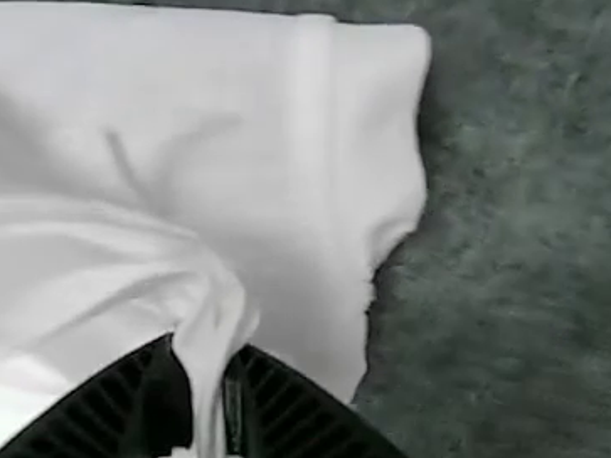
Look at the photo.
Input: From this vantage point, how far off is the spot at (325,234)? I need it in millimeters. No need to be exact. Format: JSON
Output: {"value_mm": 180}
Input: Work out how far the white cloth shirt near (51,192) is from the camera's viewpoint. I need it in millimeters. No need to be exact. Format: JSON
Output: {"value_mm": 162}
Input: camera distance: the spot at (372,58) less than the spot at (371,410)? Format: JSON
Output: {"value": true}
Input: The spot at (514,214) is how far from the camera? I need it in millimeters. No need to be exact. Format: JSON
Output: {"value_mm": 195}
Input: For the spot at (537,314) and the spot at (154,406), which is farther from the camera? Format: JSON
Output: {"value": "spot at (537,314)"}
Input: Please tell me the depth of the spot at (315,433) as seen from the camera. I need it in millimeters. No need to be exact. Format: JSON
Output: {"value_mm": 103}
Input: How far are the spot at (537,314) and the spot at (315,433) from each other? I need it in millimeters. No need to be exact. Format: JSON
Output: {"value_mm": 120}
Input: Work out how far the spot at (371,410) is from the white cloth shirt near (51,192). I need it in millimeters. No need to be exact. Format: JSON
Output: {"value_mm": 107}
